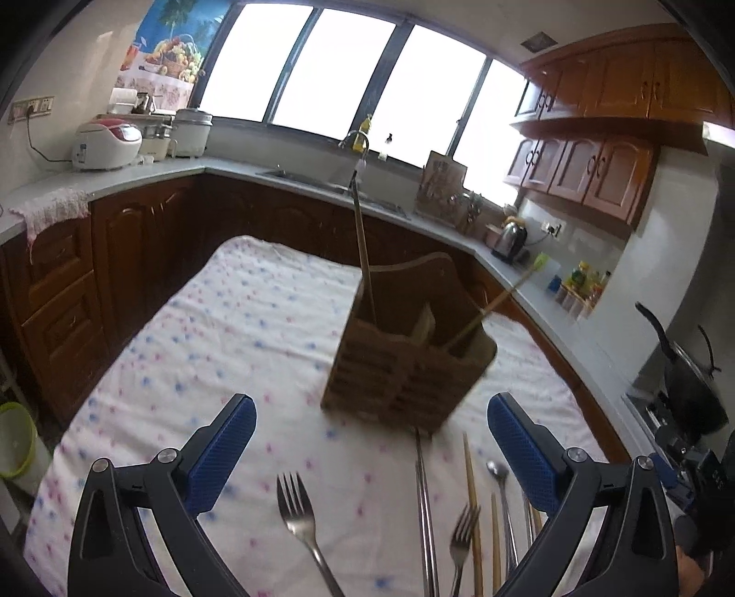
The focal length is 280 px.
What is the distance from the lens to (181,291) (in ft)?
1.161

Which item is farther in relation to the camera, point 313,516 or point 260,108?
point 260,108

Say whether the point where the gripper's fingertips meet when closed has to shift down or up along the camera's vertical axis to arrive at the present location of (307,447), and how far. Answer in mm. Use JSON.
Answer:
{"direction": "down", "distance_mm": 91}

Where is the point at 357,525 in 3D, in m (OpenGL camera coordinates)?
(-0.012, -0.177, -0.188)

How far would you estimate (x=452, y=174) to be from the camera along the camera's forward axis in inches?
58.75

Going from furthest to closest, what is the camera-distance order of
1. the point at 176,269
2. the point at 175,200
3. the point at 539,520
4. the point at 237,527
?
the point at 176,269
the point at 175,200
the point at 539,520
the point at 237,527

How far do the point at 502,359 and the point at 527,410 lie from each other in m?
0.141

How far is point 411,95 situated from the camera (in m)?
1.497

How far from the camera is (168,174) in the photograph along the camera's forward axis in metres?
0.800

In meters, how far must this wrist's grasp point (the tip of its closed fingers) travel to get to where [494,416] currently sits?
0.058

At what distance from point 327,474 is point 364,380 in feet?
0.323

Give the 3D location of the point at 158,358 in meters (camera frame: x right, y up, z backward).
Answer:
(-0.236, -0.049, -0.245)

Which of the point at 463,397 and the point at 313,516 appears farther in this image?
the point at 463,397

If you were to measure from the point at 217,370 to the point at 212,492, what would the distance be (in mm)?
241

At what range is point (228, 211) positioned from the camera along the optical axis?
116.9 centimetres

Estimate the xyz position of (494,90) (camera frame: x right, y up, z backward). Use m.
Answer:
(0.904, 1.642, -1.435)

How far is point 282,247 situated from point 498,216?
170.5 cm

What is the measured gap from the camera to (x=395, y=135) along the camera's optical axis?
164.0cm

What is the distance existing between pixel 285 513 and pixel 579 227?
1.753 metres

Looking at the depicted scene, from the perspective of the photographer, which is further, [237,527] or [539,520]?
[539,520]

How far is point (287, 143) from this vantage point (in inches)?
60.61

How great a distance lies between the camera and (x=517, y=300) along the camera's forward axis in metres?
0.893

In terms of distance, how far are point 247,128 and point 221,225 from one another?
2.831ft

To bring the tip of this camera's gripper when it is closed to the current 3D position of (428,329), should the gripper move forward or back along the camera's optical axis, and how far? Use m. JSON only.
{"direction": "forward", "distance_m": 0.111}

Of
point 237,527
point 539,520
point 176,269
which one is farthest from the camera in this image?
point 176,269

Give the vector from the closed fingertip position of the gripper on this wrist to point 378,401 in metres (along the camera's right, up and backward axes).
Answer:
(0.007, -0.055, -0.153)

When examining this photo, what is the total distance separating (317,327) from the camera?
40.7 cm
